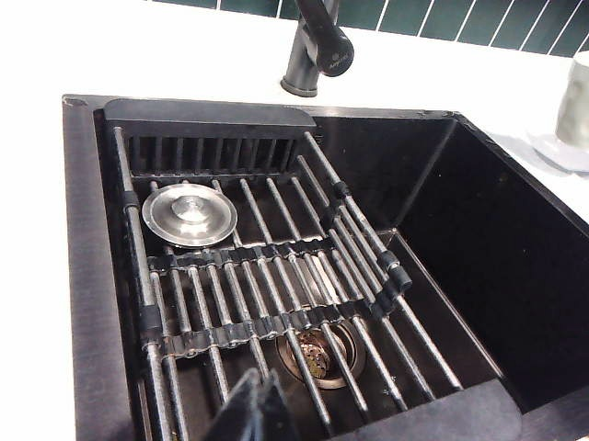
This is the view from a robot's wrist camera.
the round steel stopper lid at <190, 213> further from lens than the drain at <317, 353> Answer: no
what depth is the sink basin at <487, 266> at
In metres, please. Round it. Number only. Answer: 0.55
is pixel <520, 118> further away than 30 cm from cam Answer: yes
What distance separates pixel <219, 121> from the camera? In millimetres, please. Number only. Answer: 416
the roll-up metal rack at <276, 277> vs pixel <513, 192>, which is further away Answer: pixel <513, 192>
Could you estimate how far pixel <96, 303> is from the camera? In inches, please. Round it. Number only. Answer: 9
